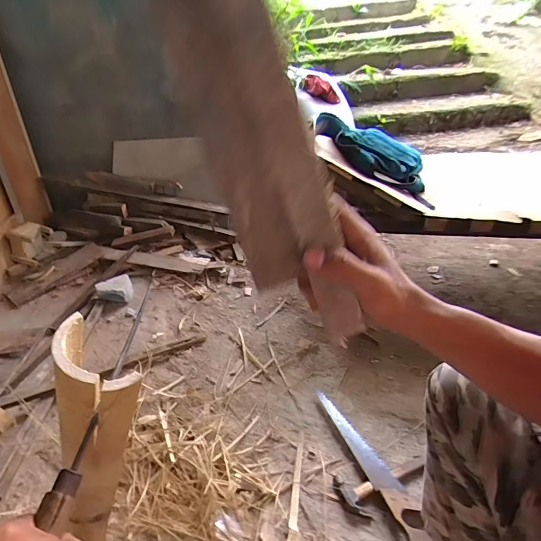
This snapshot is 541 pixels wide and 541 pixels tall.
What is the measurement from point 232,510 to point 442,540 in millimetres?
388

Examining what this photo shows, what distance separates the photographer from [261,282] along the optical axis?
0.31 m

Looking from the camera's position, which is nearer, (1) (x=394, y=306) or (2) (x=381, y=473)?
(1) (x=394, y=306)

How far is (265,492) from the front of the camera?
0.82 m

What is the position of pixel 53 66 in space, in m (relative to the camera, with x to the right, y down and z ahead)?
(-1.112, -1.040, 1.800)

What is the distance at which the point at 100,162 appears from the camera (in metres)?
2.17

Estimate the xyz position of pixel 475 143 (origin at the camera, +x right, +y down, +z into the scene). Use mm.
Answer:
(1206, -759, 2456)

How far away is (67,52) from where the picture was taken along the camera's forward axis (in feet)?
5.67

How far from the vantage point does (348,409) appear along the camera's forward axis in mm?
1044

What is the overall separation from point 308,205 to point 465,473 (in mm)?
472

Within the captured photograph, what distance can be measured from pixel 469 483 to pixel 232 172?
530mm

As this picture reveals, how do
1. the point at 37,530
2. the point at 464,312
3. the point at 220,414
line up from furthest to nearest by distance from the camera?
the point at 220,414 → the point at 464,312 → the point at 37,530

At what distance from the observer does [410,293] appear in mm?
329

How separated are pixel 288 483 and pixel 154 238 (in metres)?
1.14

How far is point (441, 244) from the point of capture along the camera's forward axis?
1787mm

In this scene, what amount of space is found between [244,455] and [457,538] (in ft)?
1.52

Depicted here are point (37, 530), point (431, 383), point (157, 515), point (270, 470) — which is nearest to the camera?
point (37, 530)

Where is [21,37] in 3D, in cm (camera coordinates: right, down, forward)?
(-120.7, -112.6, 168.6)

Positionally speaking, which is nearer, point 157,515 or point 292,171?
point 292,171

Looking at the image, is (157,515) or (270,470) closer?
(157,515)

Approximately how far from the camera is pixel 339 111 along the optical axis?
8.180ft

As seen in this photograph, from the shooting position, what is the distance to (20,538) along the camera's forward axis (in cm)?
24.7

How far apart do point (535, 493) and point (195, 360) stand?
2.914 feet
